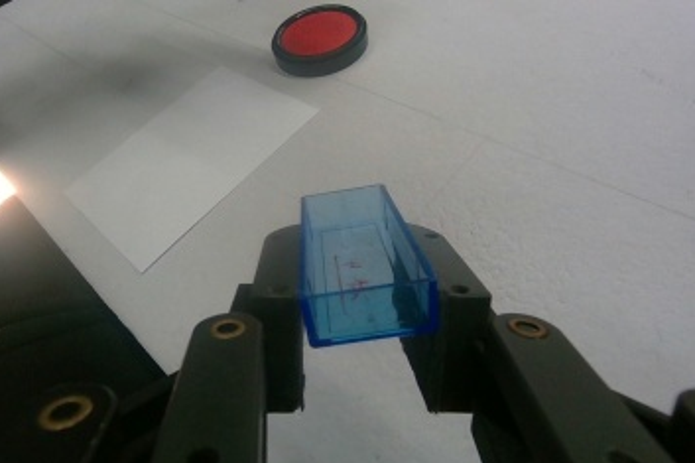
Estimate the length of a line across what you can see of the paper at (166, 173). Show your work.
Actual span ≈ 14.4 cm
Edge pixels: (103, 232), (262, 86)
Apparent span = √((262 − 103)² + (232 − 86)²) = 216 px
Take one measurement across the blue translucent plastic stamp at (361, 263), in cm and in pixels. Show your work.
Actual span ≈ 2.4 cm
Edge pixels: (302, 271), (423, 256)
Apparent span = √((423 − 302)² + (271 − 256)²) = 122 px
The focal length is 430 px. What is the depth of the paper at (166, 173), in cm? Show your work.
Depth = focal length × actual span / apparent span = 430 × 14.4 / 216 = 28.7 cm
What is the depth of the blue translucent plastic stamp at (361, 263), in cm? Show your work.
Depth = focal length × actual span / apparent span = 430 × 2.4 / 122 = 8.5 cm
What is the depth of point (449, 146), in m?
0.235
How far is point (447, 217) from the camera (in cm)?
21.0
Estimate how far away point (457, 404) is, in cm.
7.8
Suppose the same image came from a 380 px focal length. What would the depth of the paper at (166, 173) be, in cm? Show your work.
Depth = focal length × actual span / apparent span = 380 × 14.4 / 216 = 25.3 cm
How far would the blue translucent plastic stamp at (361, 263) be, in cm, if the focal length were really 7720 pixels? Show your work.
Depth = focal length × actual span / apparent span = 7720 × 2.4 / 122 = 151.9 cm
